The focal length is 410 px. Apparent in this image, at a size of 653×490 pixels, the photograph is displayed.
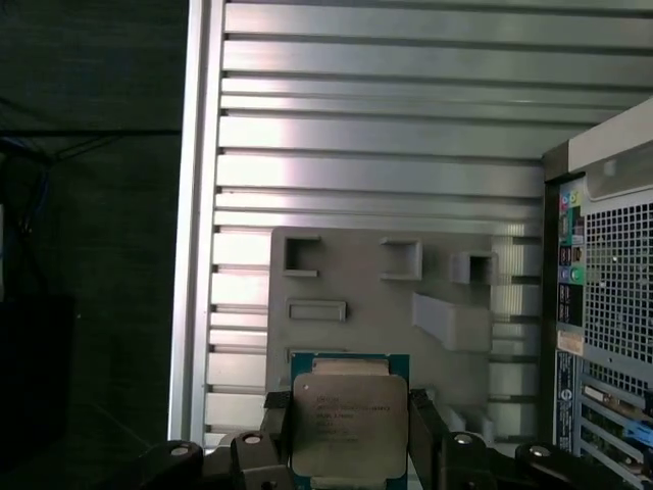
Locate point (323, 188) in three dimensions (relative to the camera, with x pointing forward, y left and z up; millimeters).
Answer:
(410, 0, 61)

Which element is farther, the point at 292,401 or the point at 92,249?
the point at 92,249

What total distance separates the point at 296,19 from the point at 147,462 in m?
0.43

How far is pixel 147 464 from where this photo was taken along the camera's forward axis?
9.6cm

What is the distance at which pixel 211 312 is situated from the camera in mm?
406

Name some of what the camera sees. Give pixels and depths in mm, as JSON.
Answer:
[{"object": "grey fixture plate", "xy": [389, 316], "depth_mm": 397}, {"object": "cpu", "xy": [346, 433], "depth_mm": 150}]

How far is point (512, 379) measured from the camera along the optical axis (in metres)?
0.40

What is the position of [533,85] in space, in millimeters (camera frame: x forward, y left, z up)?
(413, -215, 169)

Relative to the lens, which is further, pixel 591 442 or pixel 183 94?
pixel 183 94

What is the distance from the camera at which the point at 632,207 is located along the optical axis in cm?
29.7

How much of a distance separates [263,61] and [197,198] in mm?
156

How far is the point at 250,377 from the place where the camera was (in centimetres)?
40.2

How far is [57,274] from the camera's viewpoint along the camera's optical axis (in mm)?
1257

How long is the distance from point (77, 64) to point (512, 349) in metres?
1.52

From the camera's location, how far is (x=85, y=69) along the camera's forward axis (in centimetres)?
130.4

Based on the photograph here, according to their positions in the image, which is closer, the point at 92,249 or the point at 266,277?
the point at 266,277

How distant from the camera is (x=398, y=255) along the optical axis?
1.310 feet

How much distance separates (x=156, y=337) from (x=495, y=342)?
1.10 m
